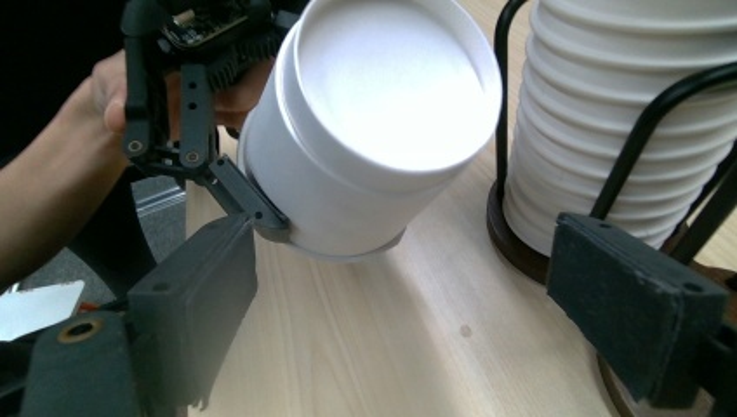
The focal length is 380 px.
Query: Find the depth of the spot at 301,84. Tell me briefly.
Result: Somewhere near 8.9 centimeters.
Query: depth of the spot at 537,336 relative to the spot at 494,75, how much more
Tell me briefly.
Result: Looks like 8.5 centimeters.
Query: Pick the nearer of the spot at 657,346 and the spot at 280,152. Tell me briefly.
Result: The spot at 657,346 is closest.
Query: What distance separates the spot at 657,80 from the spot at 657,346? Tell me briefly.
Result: Estimated: 9.9 centimeters.
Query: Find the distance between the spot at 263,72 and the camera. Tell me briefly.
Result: Roughly 20.0 centimeters.
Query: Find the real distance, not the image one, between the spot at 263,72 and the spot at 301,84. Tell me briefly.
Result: About 12.5 centimeters, straight-line.
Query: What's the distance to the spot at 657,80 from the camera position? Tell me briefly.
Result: The camera is 12.3 centimeters from the spot at 657,80.
